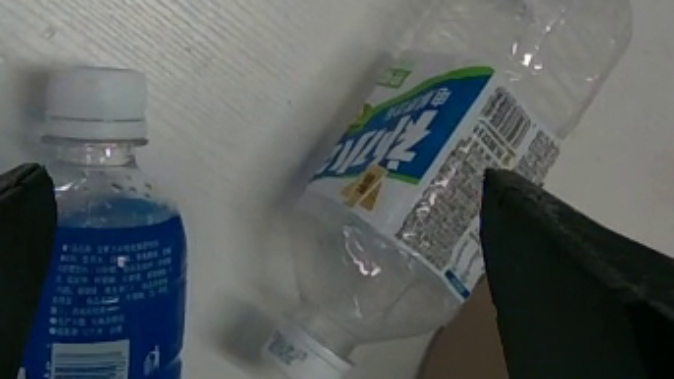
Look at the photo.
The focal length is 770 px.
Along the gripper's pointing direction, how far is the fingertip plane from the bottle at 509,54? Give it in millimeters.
106 mm
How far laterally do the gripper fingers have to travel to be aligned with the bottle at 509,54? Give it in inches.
right 3.2 in
